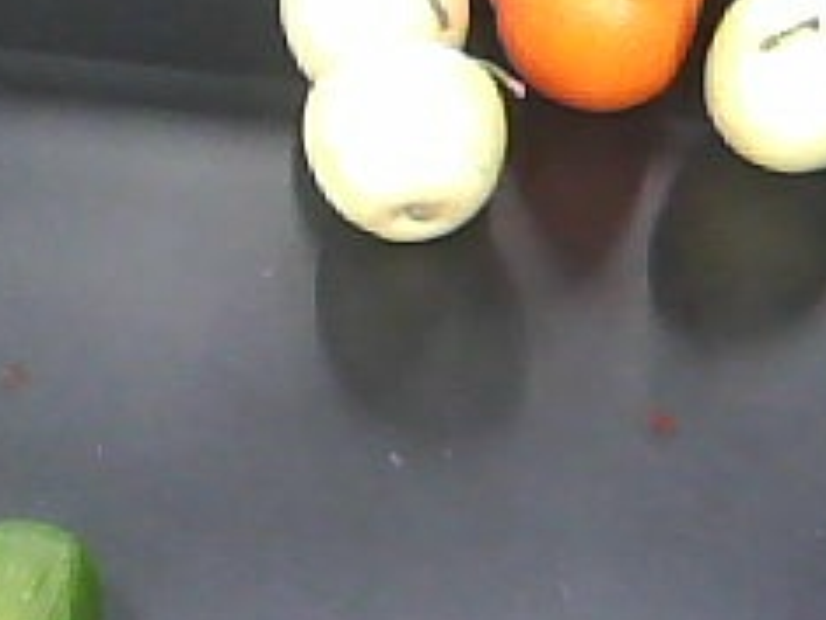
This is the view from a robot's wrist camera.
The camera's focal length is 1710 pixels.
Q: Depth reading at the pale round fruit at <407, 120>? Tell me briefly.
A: In camera coordinates, the pale round fruit at <407, 120> has a depth of 665mm.
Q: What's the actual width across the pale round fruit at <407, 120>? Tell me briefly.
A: The real-world width of the pale round fruit at <407, 120> is close to 79mm.
